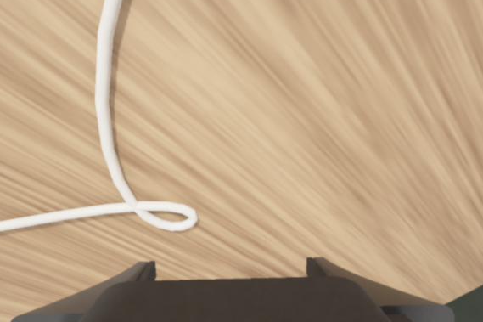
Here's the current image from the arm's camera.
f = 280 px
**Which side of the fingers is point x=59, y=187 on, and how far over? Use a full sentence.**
To line the gripper up with point x=59, y=187, it needs to move 9.4 cm to the left.

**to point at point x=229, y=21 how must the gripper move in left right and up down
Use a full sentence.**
The horizontal and vertical correction to target point x=229, y=21 is 0.0 cm to the left and 9.9 cm up.

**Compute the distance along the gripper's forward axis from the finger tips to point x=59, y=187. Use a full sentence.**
Point x=59, y=187 lies ahead of the gripper tips, along the gripper axis, by 4.6 cm.

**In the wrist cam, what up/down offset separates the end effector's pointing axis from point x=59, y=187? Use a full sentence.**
From the hand camera's perspective, point x=59, y=187 is offset from the gripper centerline by 2.4 cm up.

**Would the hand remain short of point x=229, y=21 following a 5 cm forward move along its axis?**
no

